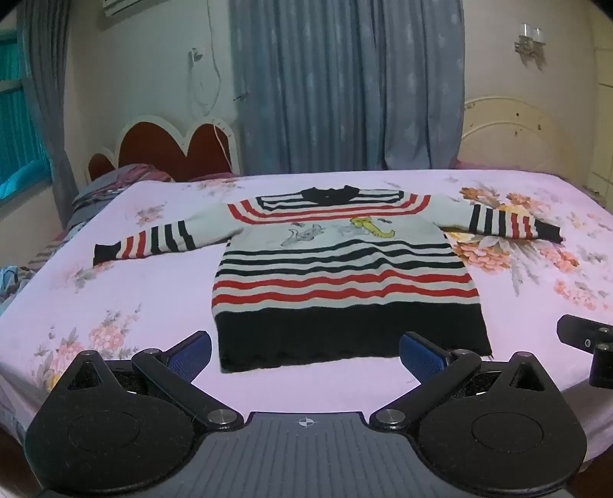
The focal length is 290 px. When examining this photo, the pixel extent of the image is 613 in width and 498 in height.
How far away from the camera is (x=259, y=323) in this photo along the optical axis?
1.238 feet

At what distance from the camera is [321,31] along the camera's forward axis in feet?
4.682

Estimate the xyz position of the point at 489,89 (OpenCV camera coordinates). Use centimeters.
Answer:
(139.1, -132.4, 155.1)

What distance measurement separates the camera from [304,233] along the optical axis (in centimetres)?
59.8

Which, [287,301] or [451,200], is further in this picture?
[451,200]

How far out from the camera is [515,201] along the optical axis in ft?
2.276

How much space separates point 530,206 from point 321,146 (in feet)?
4.821

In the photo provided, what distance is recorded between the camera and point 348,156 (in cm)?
189.8

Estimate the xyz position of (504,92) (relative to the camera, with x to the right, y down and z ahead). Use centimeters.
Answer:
(154.8, -133.8, 154.3)

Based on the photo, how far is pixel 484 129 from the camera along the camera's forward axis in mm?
1722

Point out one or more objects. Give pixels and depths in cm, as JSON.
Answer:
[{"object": "small striped sweater", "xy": [345, 268], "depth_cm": 48.1}, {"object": "cream headboard", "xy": [513, 134], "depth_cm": 170.7}, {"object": "red heart-shaped headboard", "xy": [172, 149], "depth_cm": 186.9}, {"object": "pink floral bedsheet", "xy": [115, 298], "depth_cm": 43.5}]

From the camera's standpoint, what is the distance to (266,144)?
1848 millimetres

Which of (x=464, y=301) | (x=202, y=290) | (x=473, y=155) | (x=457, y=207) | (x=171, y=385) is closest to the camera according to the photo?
(x=171, y=385)

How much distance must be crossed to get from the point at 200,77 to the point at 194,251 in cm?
179.0

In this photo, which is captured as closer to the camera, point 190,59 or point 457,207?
point 457,207

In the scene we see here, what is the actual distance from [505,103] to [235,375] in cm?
250.9

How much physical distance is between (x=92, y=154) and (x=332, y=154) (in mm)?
2091

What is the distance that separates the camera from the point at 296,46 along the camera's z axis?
1.492 meters
